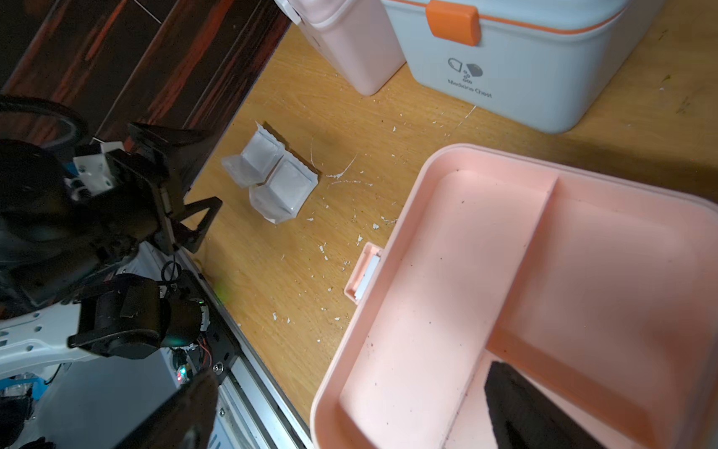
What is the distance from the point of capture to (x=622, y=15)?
184mm

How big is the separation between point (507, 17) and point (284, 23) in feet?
1.846

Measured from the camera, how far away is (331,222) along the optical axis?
1.280 ft

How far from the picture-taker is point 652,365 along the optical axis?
147 millimetres

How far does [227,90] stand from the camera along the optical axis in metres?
0.614

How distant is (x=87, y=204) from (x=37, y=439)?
66.4 cm

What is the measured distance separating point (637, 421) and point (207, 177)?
63.0 centimetres

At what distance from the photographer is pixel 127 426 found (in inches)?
17.52

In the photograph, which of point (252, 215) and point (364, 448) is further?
point (252, 215)

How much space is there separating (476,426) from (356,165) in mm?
306

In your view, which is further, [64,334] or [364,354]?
[64,334]

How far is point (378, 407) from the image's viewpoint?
0.658ft

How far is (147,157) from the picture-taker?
254mm

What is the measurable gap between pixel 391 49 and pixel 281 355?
1.323 feet

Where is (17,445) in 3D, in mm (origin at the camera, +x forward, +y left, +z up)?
(565, 713, -429)

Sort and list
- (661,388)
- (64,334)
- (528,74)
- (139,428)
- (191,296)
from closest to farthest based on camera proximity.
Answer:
(139,428)
(661,388)
(528,74)
(64,334)
(191,296)

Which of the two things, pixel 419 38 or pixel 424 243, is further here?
pixel 419 38

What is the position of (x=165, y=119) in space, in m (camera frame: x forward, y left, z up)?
(0.555, 0.395, 0.199)

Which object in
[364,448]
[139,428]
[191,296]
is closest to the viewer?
[139,428]

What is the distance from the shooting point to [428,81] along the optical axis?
35.7cm

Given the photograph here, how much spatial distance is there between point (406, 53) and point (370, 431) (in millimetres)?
354

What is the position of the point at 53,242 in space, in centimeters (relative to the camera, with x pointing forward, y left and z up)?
(19.5, 22.2, -1.3)

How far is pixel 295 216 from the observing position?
16.55 inches
